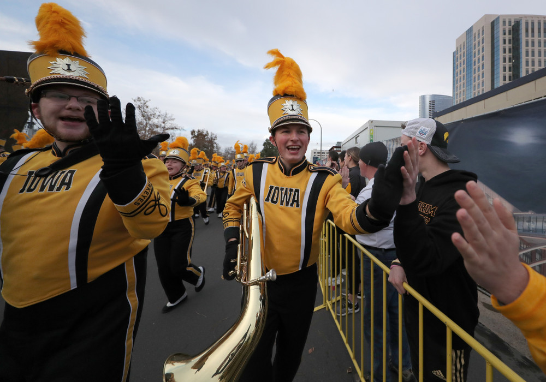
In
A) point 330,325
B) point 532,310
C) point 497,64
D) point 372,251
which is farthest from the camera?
point 497,64

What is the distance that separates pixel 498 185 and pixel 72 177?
533cm

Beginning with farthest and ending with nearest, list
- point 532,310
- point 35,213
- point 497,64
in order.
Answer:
point 497,64
point 35,213
point 532,310

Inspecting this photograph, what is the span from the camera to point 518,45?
62.3 metres

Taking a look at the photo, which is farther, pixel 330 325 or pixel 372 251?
pixel 330 325

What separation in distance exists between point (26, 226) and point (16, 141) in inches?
223

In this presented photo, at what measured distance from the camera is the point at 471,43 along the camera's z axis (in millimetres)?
73125

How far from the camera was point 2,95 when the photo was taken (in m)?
2.14

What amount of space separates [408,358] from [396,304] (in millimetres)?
516

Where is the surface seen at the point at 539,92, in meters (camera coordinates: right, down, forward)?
(7.36, -2.73, 6.55)

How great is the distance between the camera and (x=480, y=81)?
2721 inches

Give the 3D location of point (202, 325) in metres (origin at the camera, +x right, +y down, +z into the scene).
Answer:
(-0.93, 1.78, 3.14)

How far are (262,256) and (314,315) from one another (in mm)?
2397

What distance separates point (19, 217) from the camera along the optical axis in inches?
47.8

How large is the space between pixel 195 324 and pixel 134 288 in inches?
82.6

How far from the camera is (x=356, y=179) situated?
405cm

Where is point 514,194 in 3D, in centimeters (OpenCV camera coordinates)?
(361, 4, 355)

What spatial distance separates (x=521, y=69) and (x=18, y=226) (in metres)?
96.4

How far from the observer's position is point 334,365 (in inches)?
97.1

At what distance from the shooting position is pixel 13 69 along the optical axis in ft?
6.63

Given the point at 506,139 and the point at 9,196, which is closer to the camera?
the point at 9,196

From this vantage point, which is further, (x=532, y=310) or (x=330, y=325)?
(x=330, y=325)

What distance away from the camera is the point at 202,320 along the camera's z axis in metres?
3.25
